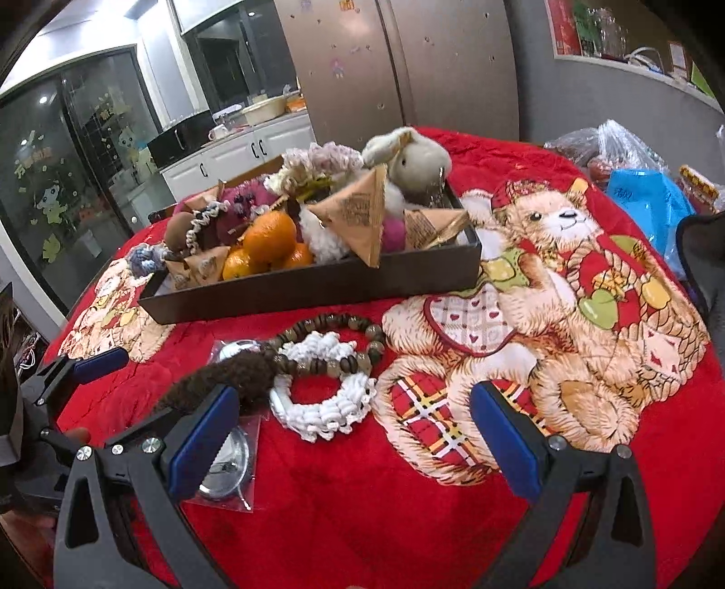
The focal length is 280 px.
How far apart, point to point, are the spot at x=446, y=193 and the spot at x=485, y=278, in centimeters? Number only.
9.3
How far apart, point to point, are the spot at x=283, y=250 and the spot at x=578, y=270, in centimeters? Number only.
22.9
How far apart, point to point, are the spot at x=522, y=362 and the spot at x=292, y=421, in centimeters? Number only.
13.1
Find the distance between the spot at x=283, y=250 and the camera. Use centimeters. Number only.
18.5
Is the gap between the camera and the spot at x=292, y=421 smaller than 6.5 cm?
no
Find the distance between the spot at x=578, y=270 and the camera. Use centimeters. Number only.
16.8
